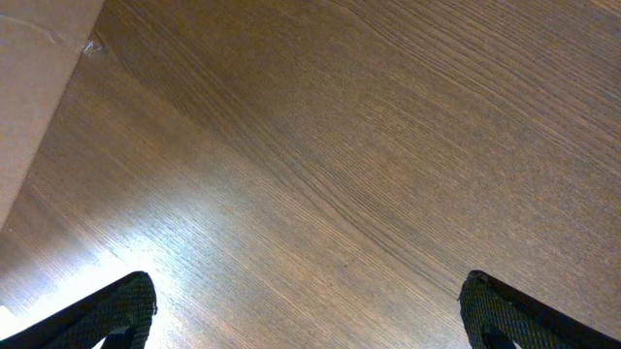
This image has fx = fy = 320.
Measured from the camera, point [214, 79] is 13.4 inches away.
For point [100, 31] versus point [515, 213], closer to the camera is point [515, 213].
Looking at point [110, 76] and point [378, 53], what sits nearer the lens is point [378, 53].
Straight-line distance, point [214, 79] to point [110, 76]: 5.6 inches.
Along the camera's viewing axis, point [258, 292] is 13.6 inches out.
